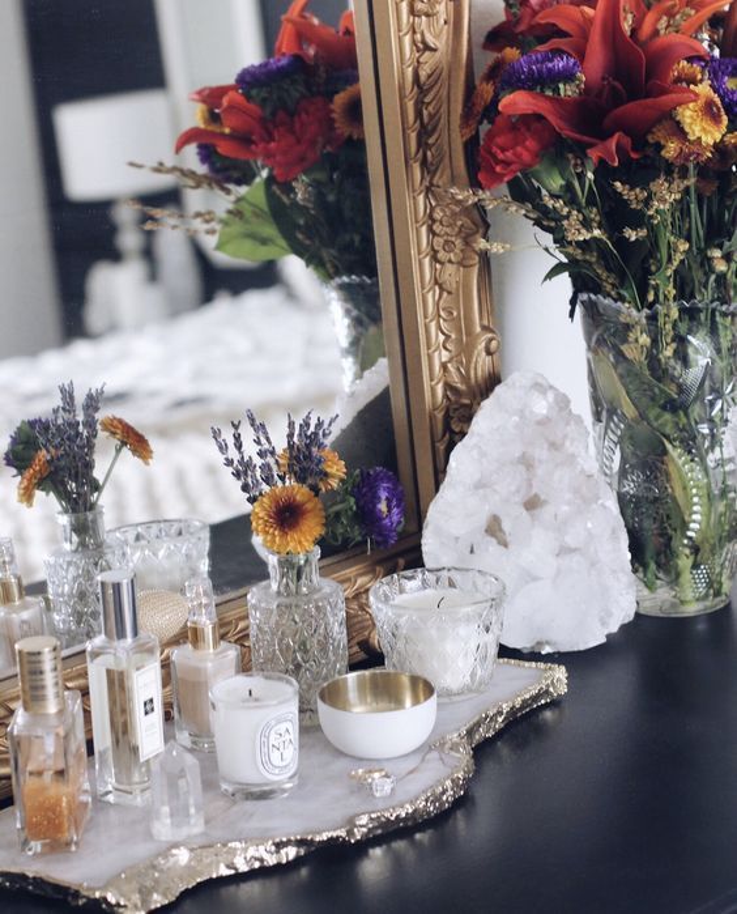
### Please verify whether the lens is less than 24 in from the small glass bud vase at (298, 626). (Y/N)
N

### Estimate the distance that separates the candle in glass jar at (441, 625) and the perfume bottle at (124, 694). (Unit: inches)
7.3

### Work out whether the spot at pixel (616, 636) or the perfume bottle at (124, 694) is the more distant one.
spot at pixel (616, 636)

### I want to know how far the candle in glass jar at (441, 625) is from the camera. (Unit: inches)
43.9

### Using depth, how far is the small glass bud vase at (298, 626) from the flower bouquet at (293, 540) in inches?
2.3

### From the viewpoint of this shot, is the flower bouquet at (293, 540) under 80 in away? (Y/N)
Y

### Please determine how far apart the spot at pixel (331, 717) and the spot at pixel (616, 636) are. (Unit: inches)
9.9

